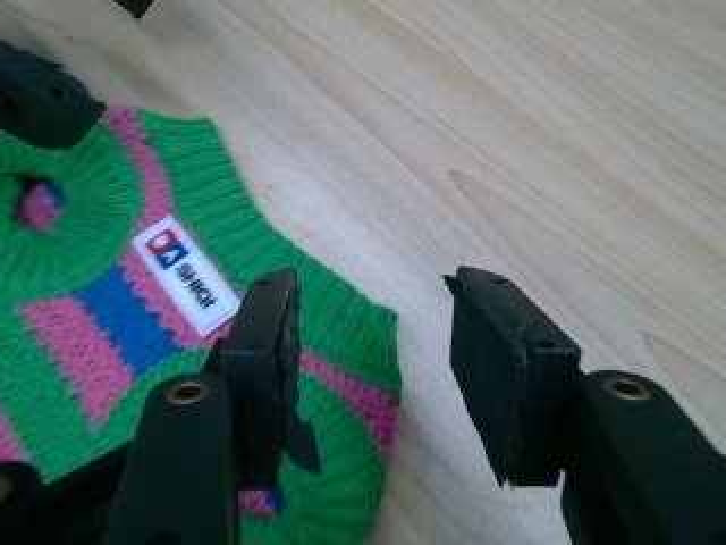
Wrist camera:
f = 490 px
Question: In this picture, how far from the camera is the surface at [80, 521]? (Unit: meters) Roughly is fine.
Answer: 0.05

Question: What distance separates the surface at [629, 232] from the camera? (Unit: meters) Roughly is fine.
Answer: 0.16

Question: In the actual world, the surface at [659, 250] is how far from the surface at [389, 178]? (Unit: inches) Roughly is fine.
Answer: 3

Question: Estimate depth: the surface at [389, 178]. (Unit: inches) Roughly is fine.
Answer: 7

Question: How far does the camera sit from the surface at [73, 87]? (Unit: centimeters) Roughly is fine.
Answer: 12

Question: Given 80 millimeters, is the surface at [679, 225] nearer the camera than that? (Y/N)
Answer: N

